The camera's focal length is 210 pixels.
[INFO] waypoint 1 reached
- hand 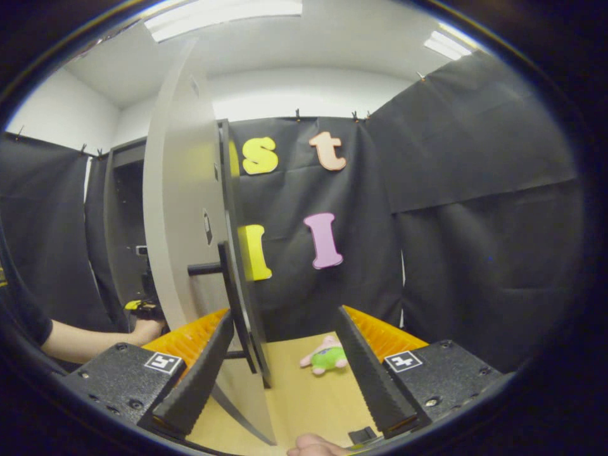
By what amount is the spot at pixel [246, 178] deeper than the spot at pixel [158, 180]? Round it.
0.84 meters.

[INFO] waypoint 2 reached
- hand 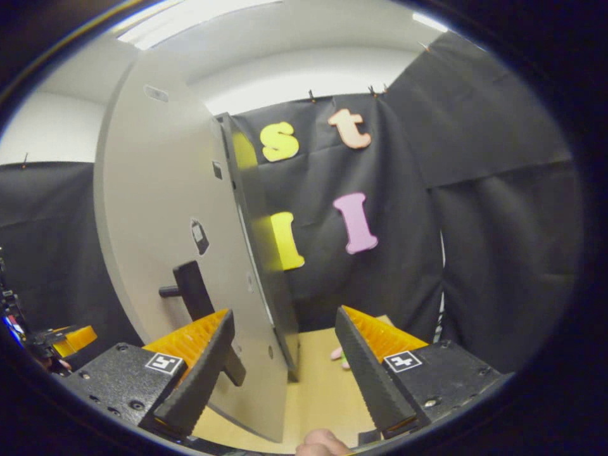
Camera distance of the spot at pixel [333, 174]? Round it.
0.92 meters.

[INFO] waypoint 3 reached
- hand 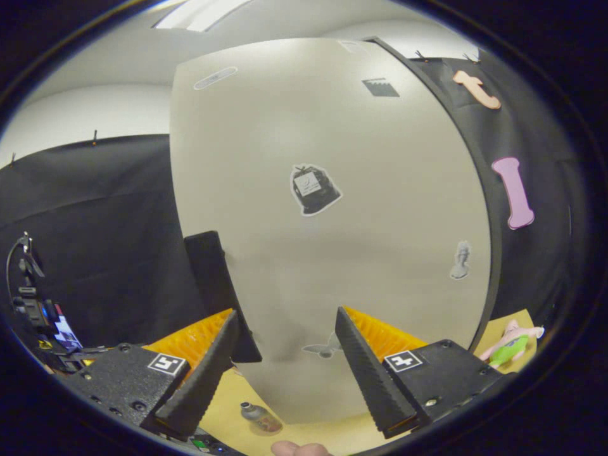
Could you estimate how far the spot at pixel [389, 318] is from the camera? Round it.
0.16 meters.

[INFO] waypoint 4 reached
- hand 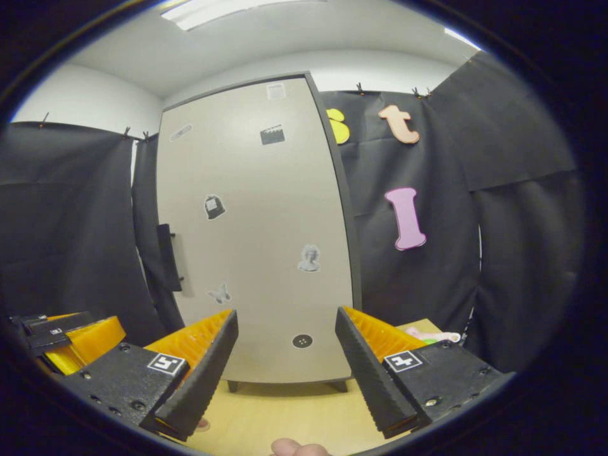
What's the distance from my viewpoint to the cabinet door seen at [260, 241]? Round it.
0.29 meters.

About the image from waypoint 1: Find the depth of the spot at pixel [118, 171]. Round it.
0.38 meters.

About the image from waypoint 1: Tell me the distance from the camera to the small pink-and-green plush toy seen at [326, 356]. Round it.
0.54 meters.

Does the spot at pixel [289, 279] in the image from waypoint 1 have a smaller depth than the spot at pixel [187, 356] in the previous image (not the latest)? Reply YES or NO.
NO.

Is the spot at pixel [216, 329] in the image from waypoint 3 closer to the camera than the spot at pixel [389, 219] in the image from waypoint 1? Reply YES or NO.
YES.

